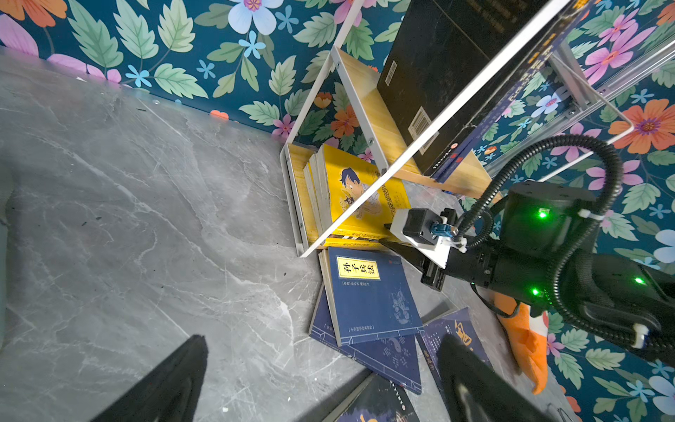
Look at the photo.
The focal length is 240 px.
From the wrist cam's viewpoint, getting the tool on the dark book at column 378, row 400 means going down.
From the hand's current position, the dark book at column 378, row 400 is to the right.
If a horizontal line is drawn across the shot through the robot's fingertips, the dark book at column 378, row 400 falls below it.
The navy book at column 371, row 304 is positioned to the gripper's right.
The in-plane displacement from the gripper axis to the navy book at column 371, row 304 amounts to 3.1 inches right and 7.7 inches down.
